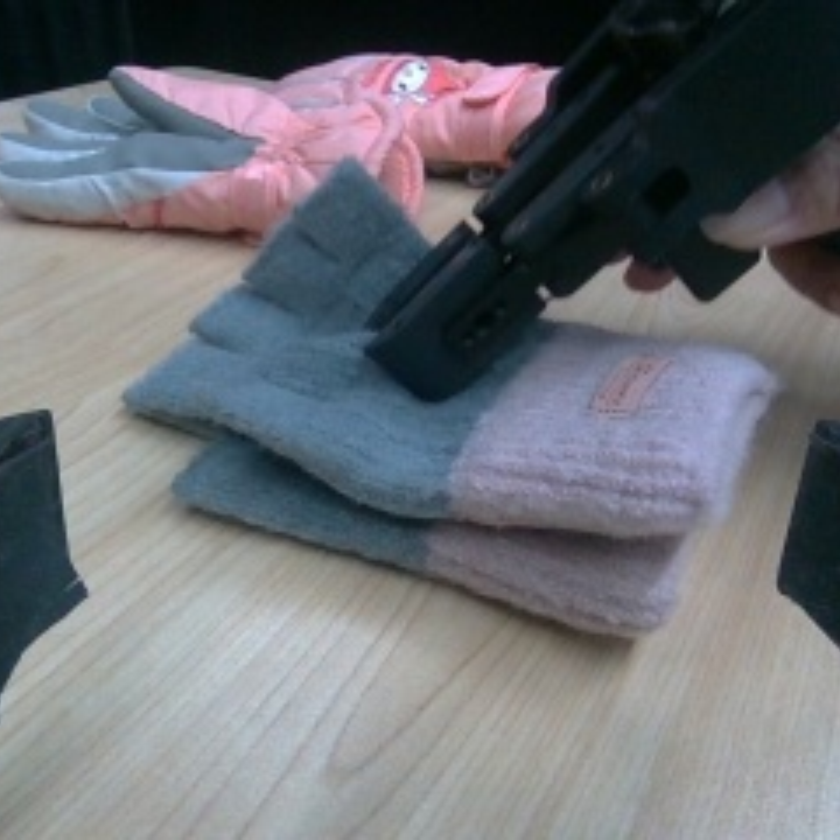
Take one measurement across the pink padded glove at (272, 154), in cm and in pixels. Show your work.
Actual span ≈ 20.1 cm
Edges: (3, 139), (422, 163)
Apparent span = sqrt((422 - 3)^2 + (163 - 139)^2) = 420 px
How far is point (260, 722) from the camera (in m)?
0.144
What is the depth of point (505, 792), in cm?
13.4
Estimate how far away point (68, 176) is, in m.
0.333
